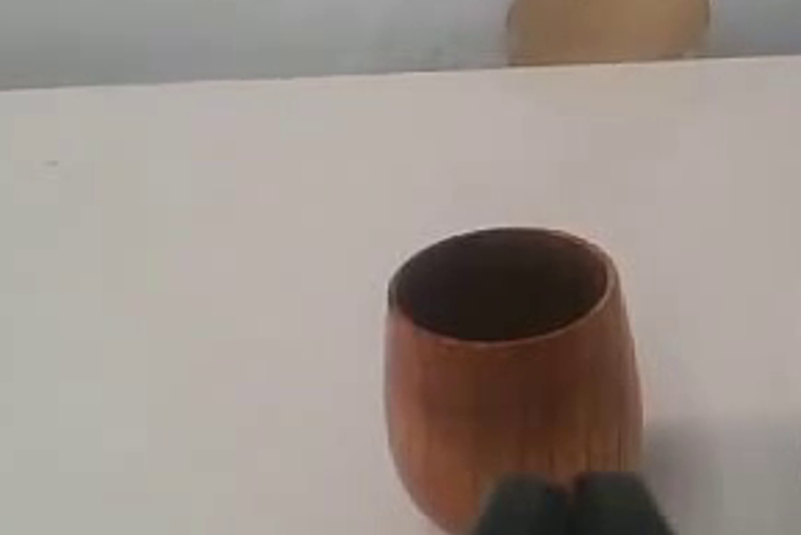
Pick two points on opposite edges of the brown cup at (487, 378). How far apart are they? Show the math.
True span ≈ 7.0 cm
Edge pixels: (385, 401), (632, 348)
Span in the image = sqrt((632 - 385)^2 + (401 - 348)^2) = 253 px
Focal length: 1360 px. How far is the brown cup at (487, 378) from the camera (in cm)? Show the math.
Distance from the camera = focal length * true span / span in the image = 1360 * 7.0 / 253 = 37.6 cm
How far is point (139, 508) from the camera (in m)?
0.430
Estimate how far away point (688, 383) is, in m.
0.469
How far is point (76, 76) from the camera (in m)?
0.752
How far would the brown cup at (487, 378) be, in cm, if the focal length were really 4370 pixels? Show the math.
Distance from the camera = focal length * true span / span in the image = 4370 * 7.0 / 253 = 120.9 cm
